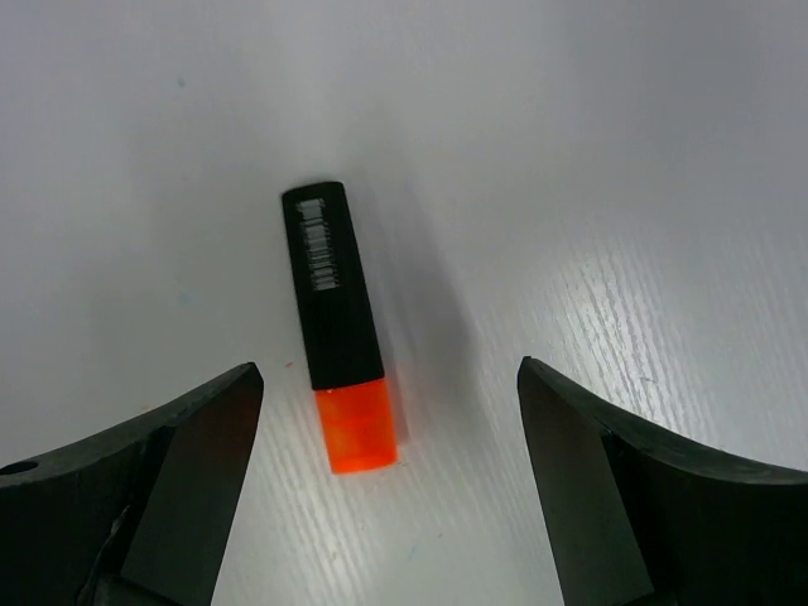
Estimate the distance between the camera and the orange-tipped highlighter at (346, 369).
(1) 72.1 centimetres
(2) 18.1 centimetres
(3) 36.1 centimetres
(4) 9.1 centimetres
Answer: 2
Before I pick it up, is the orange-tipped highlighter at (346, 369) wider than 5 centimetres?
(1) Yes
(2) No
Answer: 2
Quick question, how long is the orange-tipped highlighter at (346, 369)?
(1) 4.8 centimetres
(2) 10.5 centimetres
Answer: 2
